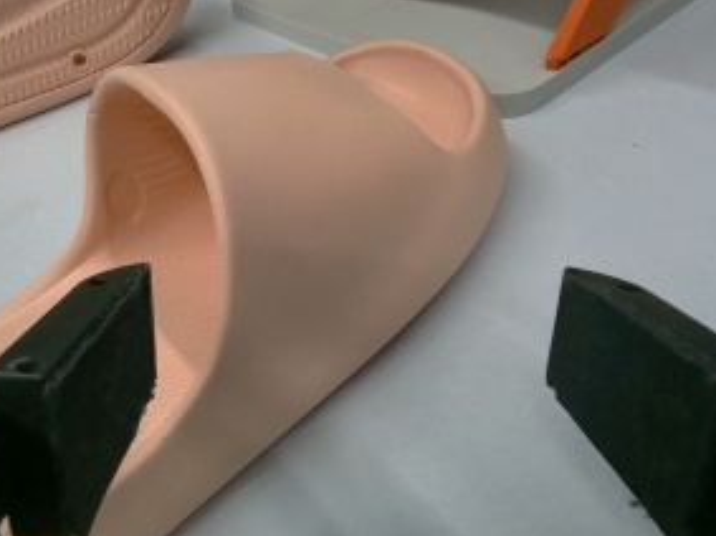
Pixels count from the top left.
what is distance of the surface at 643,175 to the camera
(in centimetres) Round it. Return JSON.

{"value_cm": 21}

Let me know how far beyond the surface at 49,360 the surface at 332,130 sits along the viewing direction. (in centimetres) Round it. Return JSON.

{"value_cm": 8}

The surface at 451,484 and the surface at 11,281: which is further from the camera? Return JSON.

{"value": "surface at 11,281"}

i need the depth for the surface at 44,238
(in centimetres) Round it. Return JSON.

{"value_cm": 23}

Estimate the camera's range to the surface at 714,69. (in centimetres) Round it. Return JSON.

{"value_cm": 25}

